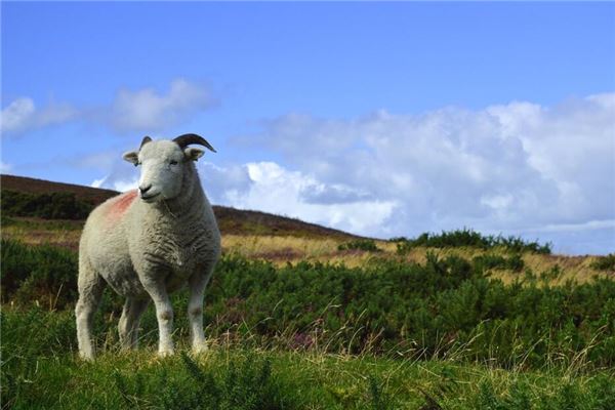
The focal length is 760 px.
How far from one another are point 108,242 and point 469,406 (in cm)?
417

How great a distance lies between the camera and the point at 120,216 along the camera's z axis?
8055 mm

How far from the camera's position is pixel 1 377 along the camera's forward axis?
5.94 m

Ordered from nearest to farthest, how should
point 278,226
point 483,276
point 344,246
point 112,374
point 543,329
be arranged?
point 112,374
point 543,329
point 483,276
point 344,246
point 278,226

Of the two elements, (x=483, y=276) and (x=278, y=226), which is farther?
(x=278, y=226)

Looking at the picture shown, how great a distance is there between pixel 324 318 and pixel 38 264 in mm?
6313

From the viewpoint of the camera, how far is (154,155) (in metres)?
7.04

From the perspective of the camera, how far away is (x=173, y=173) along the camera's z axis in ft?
23.1

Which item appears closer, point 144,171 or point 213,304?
point 144,171

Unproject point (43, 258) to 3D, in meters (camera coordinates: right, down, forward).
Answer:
(-5.16, 1.05, 14.88)

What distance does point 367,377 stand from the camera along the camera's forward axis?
237 inches

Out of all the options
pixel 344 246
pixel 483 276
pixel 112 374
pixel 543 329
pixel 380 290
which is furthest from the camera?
pixel 344 246

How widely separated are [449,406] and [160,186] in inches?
125

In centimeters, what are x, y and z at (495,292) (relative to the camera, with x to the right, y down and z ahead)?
(282, 132, 1142)

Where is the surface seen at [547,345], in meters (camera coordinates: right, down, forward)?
(3.09, 1.81, 9.77)

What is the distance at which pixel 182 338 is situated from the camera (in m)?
9.03

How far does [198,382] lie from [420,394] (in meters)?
1.78

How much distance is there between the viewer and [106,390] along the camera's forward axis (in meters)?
6.16

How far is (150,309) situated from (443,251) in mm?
13267

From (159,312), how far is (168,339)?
0.94 feet

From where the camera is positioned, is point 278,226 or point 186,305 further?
point 278,226

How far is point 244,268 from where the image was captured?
610 inches

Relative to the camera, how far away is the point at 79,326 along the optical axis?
330 inches
